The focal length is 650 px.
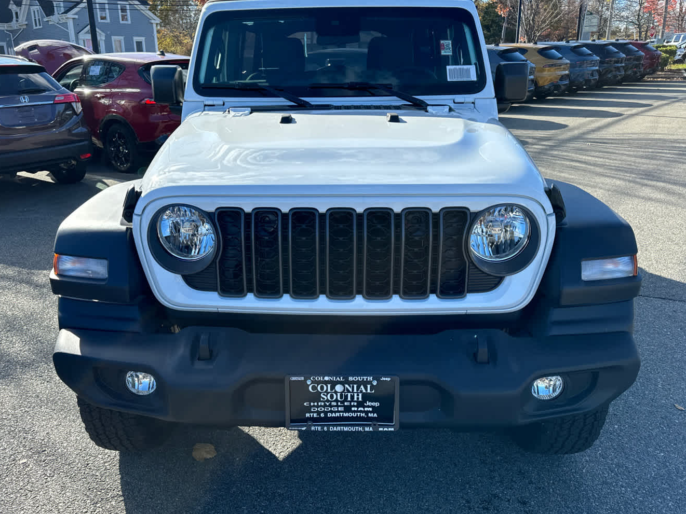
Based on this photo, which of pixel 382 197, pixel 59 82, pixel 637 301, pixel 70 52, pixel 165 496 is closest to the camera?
pixel 382 197

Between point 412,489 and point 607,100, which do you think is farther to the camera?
point 607,100

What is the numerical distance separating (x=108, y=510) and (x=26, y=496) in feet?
1.24

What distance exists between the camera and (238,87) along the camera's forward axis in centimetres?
354

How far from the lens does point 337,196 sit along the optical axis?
219 centimetres

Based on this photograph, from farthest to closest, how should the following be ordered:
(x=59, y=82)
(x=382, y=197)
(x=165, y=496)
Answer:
(x=59, y=82) → (x=165, y=496) → (x=382, y=197)

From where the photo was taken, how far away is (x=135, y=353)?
7.39 feet

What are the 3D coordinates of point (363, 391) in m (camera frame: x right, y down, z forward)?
(0.07, 0.46, 2.23)

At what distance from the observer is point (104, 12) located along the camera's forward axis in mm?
50665

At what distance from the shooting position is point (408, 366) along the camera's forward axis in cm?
220

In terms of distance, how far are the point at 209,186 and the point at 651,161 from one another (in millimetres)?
9205

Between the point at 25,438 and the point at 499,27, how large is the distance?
43.0m

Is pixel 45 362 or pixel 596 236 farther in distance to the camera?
pixel 45 362

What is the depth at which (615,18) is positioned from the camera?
56105 millimetres

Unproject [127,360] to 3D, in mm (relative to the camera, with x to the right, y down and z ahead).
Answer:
(-748, 360, 2239)

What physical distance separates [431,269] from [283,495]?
1.17 meters

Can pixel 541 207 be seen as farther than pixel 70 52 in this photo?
No

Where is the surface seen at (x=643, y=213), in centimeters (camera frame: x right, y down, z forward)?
(314, -46, 695)

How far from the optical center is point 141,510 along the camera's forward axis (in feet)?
8.50

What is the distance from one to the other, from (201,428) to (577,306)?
1695 millimetres

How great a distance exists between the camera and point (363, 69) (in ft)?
11.8

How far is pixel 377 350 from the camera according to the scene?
224 cm

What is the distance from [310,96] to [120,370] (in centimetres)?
185
